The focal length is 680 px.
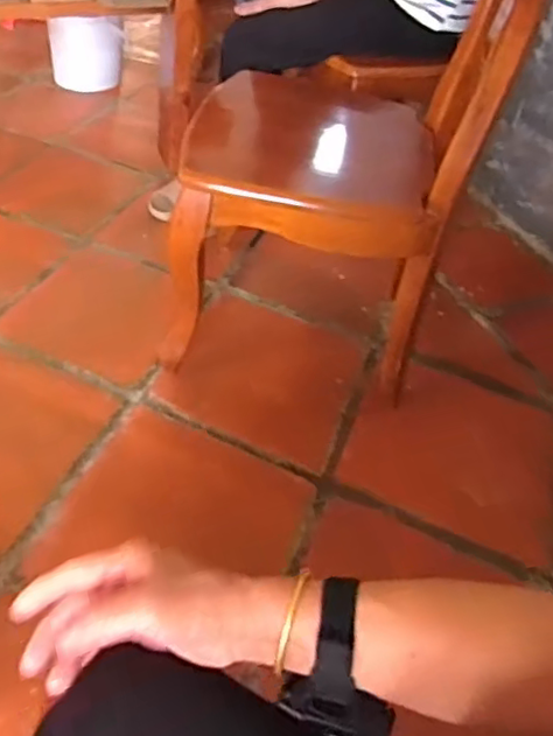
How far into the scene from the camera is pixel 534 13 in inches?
29.30

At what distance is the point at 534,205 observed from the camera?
1.710 metres

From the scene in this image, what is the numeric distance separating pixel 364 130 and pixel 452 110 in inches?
12.81

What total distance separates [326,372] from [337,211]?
0.388 metres

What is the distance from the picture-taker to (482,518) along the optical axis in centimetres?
120.9

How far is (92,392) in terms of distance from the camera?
3.909 ft

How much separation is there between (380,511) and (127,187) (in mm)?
1046

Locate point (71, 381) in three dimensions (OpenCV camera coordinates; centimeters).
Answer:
(-35.9, 1.3, 118.9)

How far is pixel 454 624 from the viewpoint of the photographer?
43.8 centimetres

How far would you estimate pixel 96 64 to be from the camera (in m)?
2.024

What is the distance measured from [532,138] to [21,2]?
123.7cm

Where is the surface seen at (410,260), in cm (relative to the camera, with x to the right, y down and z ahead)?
(20.5, -17.7, 106.1)

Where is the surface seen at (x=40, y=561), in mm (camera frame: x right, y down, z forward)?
(-332, 252, 1004)

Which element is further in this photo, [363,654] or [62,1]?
[62,1]

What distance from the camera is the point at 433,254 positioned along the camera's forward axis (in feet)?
3.406

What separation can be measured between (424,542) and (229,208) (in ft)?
1.832

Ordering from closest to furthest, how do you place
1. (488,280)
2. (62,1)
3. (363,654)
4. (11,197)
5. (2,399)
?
(363,654) < (2,399) < (62,1) < (11,197) < (488,280)

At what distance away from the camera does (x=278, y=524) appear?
3.584ft

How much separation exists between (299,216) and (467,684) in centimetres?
66.8

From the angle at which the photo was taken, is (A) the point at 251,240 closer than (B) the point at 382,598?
No

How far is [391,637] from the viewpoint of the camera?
446 mm

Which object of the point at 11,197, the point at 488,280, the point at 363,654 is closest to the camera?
the point at 363,654
